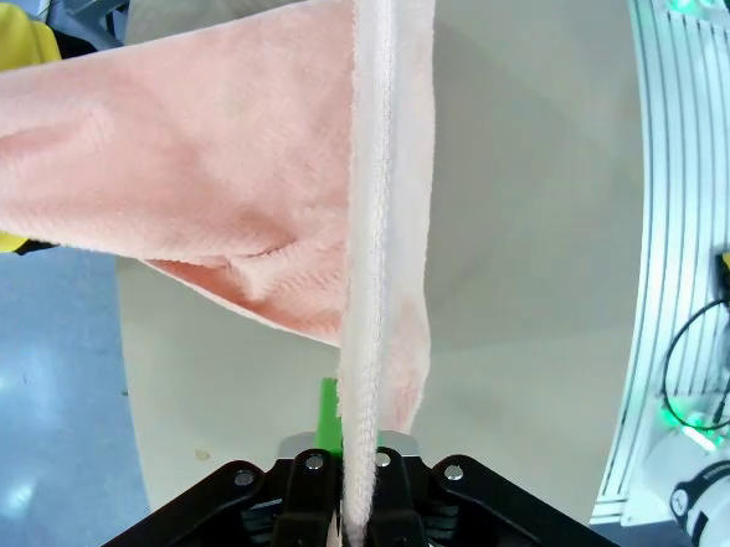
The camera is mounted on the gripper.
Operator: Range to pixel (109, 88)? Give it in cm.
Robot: 38.9
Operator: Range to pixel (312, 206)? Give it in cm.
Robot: 43.4
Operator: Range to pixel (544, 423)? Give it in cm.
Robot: 45.7
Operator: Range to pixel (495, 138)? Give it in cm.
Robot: 42.6
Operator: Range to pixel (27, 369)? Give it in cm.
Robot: 156.2
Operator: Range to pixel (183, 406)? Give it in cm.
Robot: 50.2
